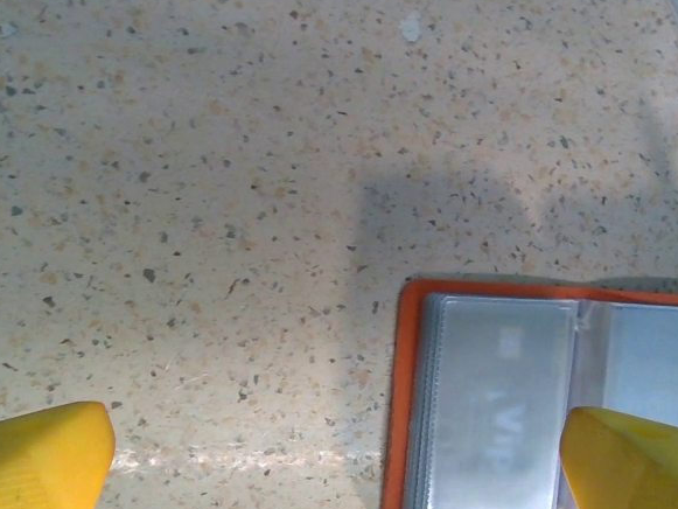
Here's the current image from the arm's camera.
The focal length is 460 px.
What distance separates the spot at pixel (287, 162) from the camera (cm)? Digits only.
14.5
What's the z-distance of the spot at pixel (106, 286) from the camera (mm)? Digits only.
131
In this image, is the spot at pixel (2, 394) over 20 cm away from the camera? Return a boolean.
false
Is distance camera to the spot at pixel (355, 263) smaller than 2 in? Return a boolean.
false
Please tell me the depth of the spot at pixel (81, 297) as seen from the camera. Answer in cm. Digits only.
12.9
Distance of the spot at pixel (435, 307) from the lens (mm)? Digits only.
152
